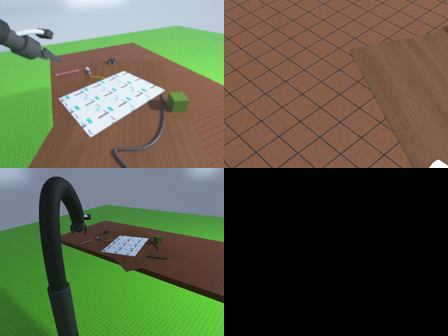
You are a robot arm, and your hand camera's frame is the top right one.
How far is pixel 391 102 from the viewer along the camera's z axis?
10.24 inches

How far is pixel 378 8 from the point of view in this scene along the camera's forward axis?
1.093 feet

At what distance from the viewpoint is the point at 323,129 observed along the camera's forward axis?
0.804ft

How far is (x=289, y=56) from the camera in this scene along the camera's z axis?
29.1 cm

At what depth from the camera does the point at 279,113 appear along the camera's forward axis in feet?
0.831

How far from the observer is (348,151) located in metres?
0.235
